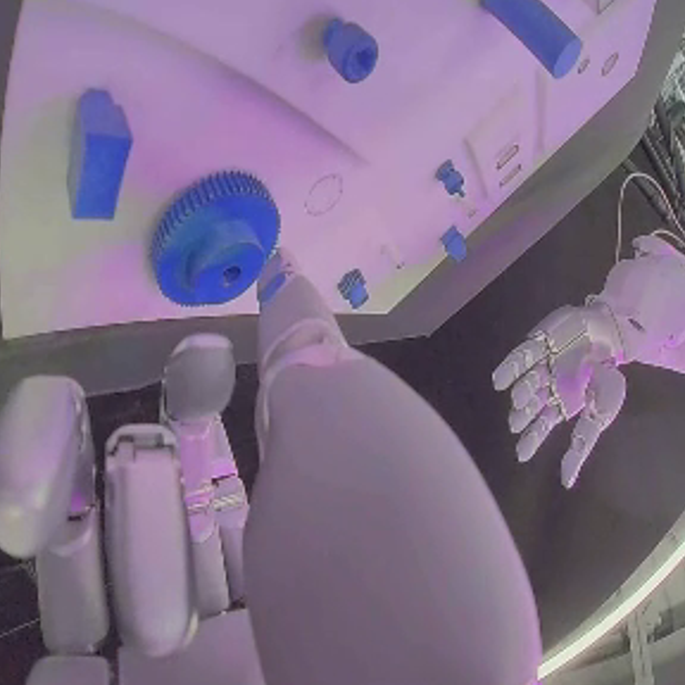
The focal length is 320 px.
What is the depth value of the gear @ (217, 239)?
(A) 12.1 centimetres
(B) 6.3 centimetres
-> (A) 12.1 centimetres
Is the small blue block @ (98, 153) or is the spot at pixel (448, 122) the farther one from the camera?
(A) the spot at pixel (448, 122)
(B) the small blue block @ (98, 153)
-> (A) the spot at pixel (448, 122)
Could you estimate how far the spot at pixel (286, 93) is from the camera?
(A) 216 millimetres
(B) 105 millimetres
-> (B) 105 millimetres
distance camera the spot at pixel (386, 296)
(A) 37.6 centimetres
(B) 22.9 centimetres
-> (A) 37.6 centimetres
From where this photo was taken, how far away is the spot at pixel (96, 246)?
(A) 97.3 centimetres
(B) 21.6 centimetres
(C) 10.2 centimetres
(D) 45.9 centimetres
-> (C) 10.2 centimetres
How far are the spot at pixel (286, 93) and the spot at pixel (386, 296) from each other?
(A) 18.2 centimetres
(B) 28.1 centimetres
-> (B) 28.1 centimetres
